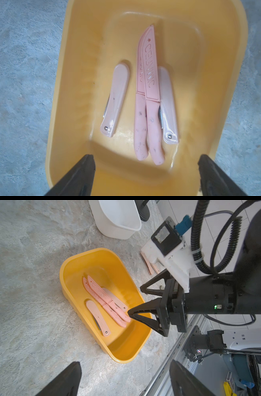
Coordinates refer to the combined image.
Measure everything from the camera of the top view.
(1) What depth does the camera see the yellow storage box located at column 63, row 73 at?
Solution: 0.139 meters
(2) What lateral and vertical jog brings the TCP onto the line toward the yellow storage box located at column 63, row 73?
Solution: 0.087 meters left, then 0.034 meters up
